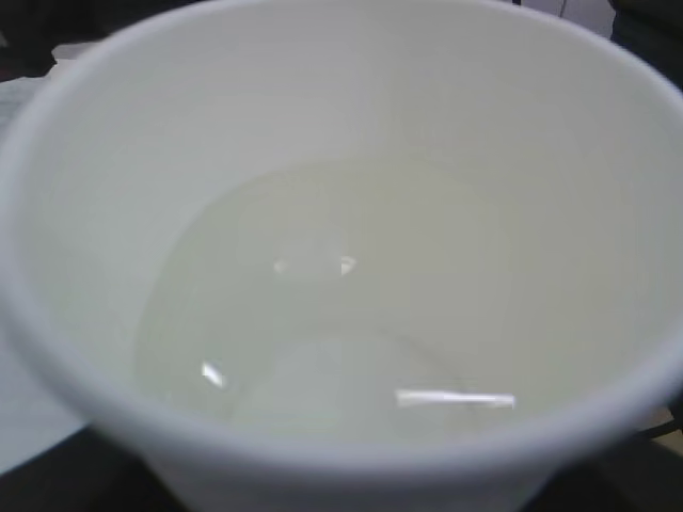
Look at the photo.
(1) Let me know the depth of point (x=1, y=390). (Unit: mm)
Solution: 230 millimetres
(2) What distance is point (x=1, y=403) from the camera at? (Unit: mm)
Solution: 225 millimetres
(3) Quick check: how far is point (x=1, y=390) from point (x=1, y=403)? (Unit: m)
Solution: 0.007 metres
